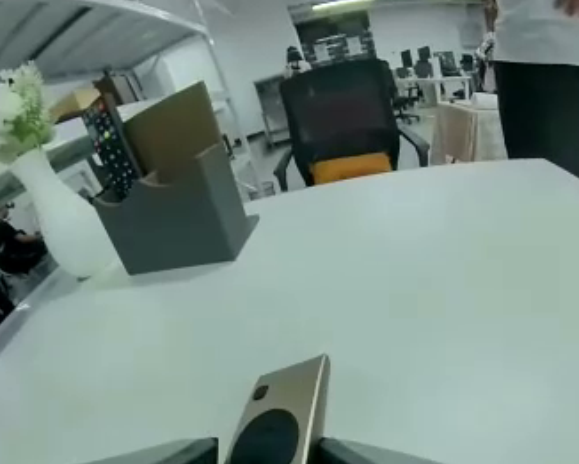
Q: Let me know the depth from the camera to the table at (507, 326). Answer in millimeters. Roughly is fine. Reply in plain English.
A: Roughly 127 mm from the viewpoint.
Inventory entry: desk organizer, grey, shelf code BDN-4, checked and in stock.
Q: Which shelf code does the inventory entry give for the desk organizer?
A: The inventory entry gives the shelf code BDN-4.
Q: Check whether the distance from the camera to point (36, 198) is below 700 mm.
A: Yes.
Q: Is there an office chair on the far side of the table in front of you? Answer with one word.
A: Yes
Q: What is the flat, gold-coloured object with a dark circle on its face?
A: It is a flat, gold-coloured device held between your gripper's fingers.
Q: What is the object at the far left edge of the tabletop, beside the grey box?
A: It is a white vase with flowers in it.
